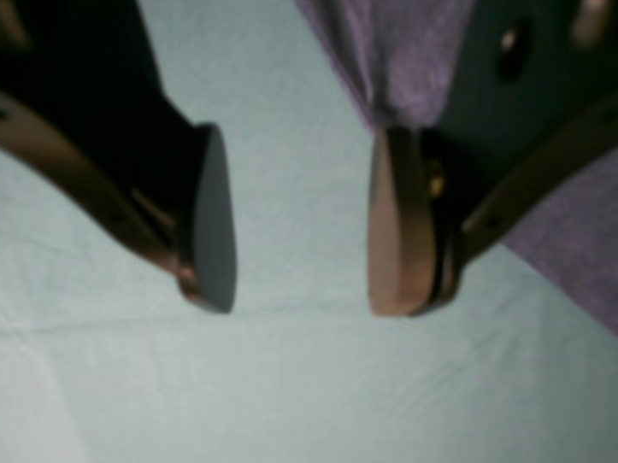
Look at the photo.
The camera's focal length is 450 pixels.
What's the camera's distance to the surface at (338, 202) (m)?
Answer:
I'd say 0.244 meters.
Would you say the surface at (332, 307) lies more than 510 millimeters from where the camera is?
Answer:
Nope.
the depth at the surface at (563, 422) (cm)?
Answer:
27.1 centimeters or so.
